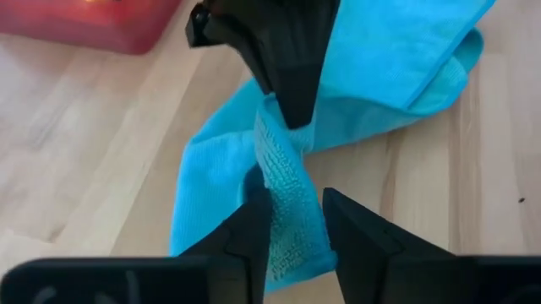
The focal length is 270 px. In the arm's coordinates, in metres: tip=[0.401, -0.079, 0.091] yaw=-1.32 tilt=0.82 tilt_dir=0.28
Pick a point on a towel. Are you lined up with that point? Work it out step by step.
Towel: pixel (291, 224)
Going straight down, the gripper lands at: (298, 202)
Offset right in the image ≈ -0.003 m
Offset up in the image ≈ -0.008 m
Image right, in the arm's axes = (cos(yaw), sin(yaw)) = (cos(-1.32), sin(-1.32)) = (0.248, -0.969)
Image up, in the arm's axes = (-sin(yaw), cos(yaw)) = (0.969, 0.248)
Move = offset right × image right + offset up × image up = -0.003 × (0.248, -0.969) + (-0.008) × (0.969, 0.248) = (-0.008, 0.001) m
Target = tip + move = (0.401, -0.079) + (-0.008, 0.001) = (0.393, -0.078) m
Length of the move = √((-0.008)² + 0.001²) = 0.008 m
Lined up (within 0.02 m)? 0.008 < 0.02, so yes
